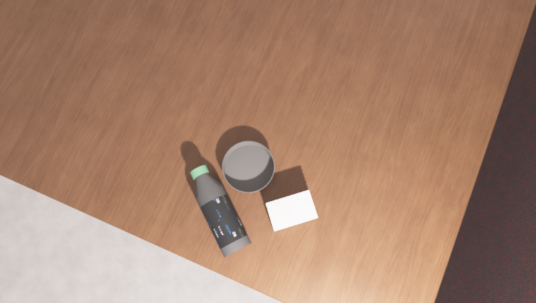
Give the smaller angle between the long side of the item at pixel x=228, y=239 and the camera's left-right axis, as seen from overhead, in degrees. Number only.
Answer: 63
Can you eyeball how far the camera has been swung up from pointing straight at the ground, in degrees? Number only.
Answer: 11
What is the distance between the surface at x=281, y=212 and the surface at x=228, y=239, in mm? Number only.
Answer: 99
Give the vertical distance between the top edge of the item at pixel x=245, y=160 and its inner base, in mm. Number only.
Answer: 20
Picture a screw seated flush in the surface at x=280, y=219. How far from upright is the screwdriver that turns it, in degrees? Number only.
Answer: 0
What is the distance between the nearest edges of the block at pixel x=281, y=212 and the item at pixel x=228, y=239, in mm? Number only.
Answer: 43
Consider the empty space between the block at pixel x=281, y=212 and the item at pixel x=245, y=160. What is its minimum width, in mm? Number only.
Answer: 26
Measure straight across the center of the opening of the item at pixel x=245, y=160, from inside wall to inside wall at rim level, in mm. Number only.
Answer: 90
